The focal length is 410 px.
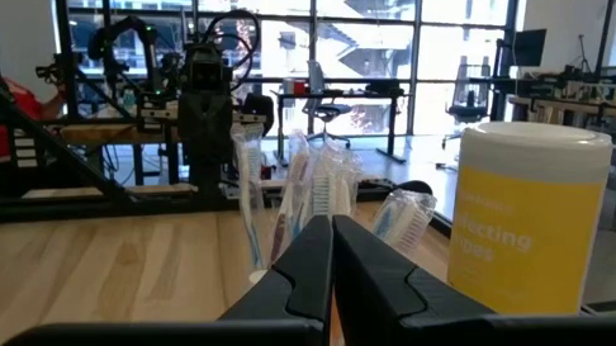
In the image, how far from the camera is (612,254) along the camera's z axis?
2.490 metres

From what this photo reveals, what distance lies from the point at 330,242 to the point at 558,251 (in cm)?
27.4

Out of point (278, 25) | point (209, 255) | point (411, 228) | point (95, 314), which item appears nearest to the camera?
point (411, 228)

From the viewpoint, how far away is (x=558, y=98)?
3.427m

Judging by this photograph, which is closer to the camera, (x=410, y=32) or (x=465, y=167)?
(x=465, y=167)

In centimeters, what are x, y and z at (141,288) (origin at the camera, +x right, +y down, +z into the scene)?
(-19.7, 13.6, 48.3)

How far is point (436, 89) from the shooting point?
16.010 feet

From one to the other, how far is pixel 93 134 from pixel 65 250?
3.715ft

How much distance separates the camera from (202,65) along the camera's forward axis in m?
0.579

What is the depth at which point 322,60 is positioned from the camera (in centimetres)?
460.1

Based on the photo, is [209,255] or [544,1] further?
[544,1]

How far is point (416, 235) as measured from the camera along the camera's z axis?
0.264 metres

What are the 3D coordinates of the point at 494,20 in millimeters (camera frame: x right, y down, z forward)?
(2201, -1793, 4846)

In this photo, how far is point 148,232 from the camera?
2.086 feet

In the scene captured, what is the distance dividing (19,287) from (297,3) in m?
4.353

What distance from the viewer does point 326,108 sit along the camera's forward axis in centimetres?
449.6

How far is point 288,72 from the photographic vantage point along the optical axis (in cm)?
455.1

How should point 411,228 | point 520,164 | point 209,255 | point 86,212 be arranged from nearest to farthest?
1. point 411,228
2. point 520,164
3. point 209,255
4. point 86,212

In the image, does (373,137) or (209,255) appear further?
(373,137)

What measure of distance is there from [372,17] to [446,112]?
1368 millimetres

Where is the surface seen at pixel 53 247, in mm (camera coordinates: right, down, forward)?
(-359, 106, 573)

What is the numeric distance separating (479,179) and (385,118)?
4507mm

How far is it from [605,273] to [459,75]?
9.945ft
